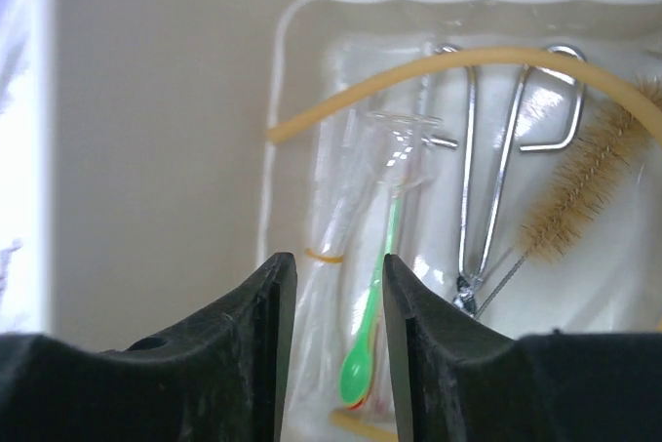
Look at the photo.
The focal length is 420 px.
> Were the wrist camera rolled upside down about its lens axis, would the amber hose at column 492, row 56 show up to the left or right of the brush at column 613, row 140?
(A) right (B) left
(A)
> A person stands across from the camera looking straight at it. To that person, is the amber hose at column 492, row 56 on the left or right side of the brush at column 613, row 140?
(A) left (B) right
(B)
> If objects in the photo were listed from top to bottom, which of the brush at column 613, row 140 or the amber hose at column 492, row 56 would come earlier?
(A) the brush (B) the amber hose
(B)
